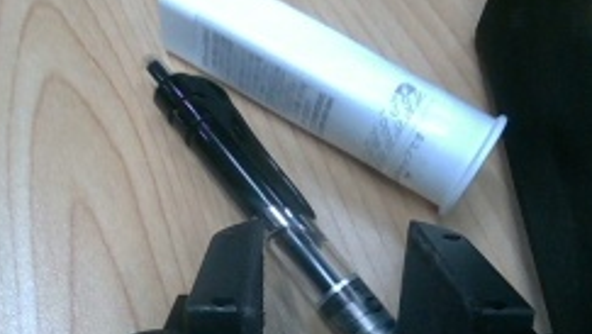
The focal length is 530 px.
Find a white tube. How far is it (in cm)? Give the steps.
Location: (296, 67)
Opposite edges: (296, 122), (345, 38)
Apparent size = √((345 − 296)² + (122 − 38)²) = 97 px
Real size ≈ 2.3 cm
Depth = focal length × real size ÷ apparent size = 530 × 2.3 ÷ 97 = 12.6 cm
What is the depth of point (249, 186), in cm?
12.3
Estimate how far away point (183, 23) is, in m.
0.133
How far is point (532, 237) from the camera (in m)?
0.133
